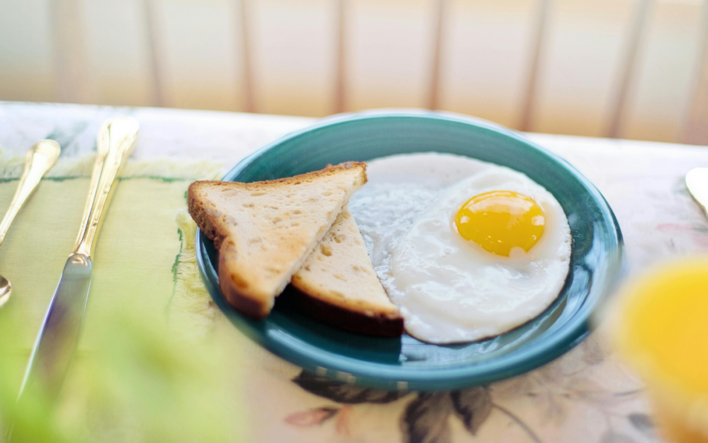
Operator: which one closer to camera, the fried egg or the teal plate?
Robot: teal plate
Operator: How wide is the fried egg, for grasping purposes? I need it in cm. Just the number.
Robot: 11.5
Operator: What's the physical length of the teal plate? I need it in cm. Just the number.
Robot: 22.0
